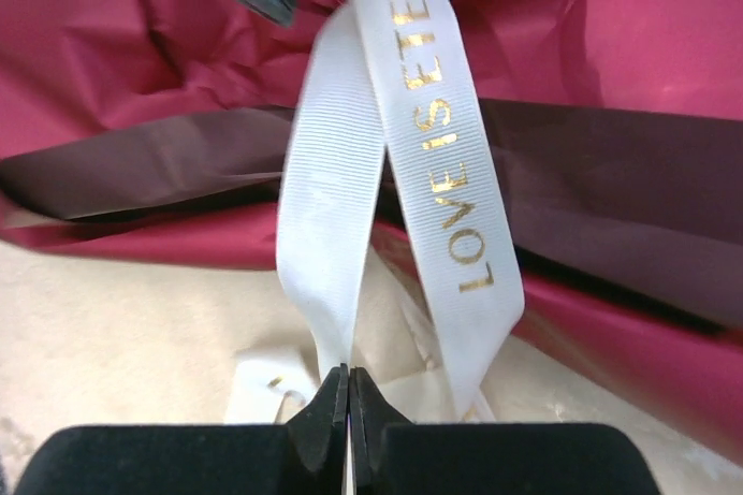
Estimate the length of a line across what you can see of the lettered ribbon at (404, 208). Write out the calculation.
Physical span ≈ 6.0 cm
Edge pixels: (277, 239), (498, 186)
Span in pixels = sqrt((498 - 277)^2 + (239 - 186)^2) = 227 px
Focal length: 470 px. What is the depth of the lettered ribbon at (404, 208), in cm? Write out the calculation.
Distance from the camera = focal length * physical span / span in pixels = 470 * 6.0 / 227 = 12.4 cm
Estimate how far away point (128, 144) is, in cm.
14.2
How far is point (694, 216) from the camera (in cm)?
9.9
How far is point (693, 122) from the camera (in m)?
0.09
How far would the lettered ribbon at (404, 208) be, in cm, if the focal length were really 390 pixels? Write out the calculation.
Distance from the camera = focal length * physical span / span in pixels = 390 * 6.0 / 227 = 10.3 cm
